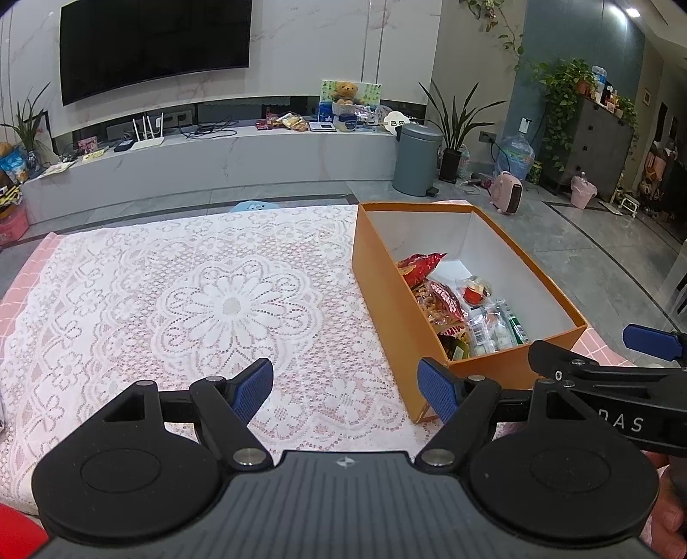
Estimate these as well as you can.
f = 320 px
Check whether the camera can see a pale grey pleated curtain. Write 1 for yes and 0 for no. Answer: 0
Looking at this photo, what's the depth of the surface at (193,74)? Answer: roughly 1.35 meters
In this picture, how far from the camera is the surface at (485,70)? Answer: roughly 1.72 meters
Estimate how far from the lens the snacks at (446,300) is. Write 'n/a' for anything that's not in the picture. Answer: roughly 0.37 meters
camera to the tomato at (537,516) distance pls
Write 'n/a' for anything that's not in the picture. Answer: n/a
